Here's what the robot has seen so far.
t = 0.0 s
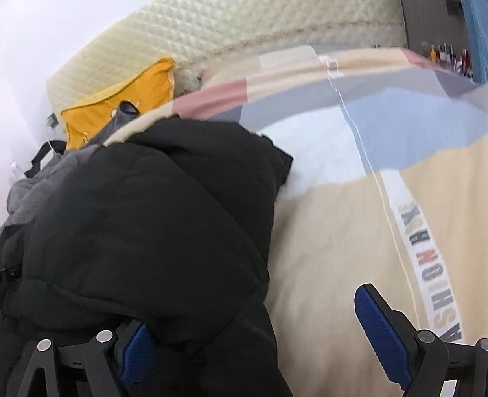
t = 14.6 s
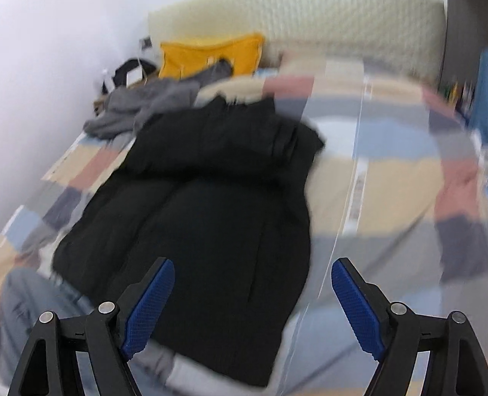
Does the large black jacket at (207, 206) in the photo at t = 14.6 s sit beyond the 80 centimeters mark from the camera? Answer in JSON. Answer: {"estimate": false}
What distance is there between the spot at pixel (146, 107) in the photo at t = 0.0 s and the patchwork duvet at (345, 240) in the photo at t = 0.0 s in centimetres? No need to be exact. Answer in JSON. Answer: {"estimate_cm": 80}
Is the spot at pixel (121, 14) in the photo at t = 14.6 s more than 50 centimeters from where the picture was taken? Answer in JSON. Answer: {"estimate": true}
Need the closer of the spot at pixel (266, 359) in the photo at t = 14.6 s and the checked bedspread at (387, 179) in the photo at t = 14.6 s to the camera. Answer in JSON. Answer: {"estimate": "spot at pixel (266, 359) in the photo at t = 14.6 s"}
